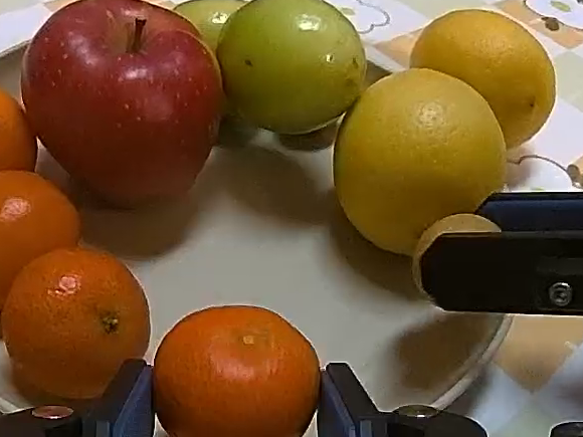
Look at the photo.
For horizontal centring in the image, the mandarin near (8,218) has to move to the right.
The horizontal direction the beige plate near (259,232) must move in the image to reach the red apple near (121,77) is left.
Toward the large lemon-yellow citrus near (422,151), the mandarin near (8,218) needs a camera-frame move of 12 cm right, 2 cm up and 2 cm forward.
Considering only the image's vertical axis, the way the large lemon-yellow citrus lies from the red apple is down.
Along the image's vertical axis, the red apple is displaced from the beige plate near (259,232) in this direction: up.
